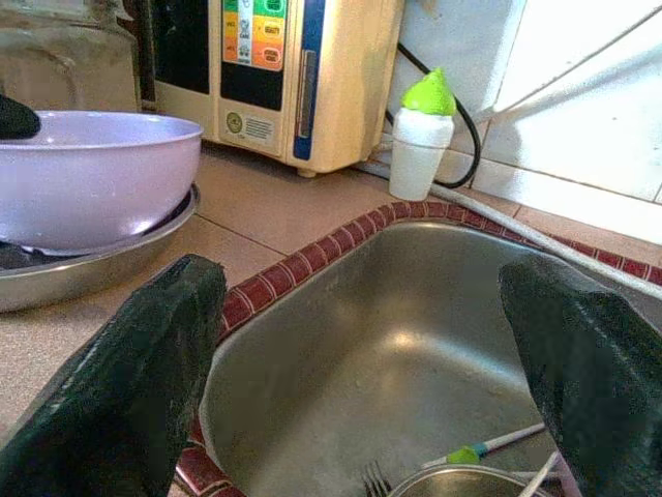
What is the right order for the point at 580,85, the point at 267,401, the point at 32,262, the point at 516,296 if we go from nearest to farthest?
the point at 516,296
the point at 32,262
the point at 267,401
the point at 580,85

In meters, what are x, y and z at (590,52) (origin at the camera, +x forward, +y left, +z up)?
(0.374, -0.235, 0.173)

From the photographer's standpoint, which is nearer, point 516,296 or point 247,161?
point 516,296

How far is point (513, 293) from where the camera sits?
9.2 cm

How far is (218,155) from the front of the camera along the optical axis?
0.434 m

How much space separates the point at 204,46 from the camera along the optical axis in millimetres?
389

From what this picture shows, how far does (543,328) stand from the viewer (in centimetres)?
8.0

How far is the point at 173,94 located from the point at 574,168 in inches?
16.38

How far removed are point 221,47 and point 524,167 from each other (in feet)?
1.067

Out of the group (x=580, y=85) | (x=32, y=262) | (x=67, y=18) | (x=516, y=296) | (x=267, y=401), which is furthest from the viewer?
(x=580, y=85)

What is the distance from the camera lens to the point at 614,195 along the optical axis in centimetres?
40.3

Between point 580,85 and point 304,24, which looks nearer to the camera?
point 304,24

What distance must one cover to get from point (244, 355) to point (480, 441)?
0.234m

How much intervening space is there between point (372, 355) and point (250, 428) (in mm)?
163

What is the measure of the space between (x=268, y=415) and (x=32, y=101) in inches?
12.02

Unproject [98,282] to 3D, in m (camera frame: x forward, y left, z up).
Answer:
(0.208, 0.117, -0.019)

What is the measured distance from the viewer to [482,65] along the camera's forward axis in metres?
0.427

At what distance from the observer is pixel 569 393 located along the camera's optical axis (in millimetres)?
73

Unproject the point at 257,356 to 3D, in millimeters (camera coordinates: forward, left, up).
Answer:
(244, 43, -66)

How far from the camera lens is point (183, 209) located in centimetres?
25.3

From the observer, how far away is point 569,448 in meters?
0.074

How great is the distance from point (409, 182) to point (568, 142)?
168 mm

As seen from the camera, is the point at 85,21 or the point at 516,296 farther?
the point at 85,21
